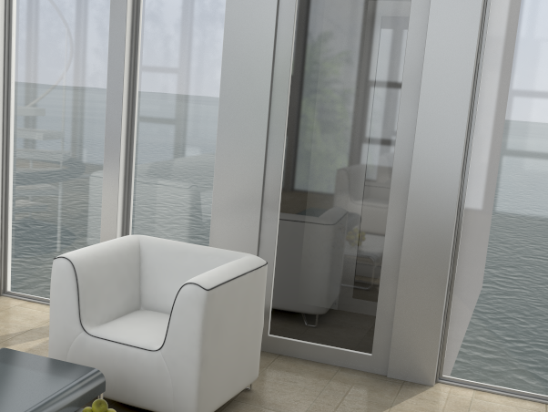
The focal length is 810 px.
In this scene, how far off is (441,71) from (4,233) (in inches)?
117

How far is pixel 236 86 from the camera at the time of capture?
4528mm

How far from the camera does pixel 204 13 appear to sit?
4.66m

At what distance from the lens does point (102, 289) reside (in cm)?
375

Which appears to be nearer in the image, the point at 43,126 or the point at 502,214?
the point at 502,214

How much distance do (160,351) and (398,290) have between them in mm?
1492

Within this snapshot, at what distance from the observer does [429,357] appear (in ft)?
14.4

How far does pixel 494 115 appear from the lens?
4238mm

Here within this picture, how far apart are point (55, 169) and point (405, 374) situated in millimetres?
2492

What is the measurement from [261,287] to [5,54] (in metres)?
2.46

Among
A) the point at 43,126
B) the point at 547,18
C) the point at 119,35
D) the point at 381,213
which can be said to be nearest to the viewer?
the point at 547,18

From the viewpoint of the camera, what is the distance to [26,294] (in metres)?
5.28

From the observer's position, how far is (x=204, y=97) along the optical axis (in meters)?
4.72

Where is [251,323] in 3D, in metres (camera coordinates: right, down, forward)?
(-0.11, 0.55, 3.82)

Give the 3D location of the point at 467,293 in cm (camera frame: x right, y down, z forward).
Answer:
(102, 47, 439)

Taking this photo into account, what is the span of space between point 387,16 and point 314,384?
194cm

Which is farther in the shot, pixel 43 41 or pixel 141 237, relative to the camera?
pixel 43 41

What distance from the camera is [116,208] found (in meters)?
4.86

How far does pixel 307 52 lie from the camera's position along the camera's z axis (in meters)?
4.41

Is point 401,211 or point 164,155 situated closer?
point 401,211

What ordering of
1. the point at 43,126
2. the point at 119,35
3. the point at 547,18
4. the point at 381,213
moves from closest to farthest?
the point at 547,18 → the point at 381,213 → the point at 119,35 → the point at 43,126

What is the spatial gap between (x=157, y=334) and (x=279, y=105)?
153 centimetres

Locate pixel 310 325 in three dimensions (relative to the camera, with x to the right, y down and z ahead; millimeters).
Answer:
(207, 680, 4597)
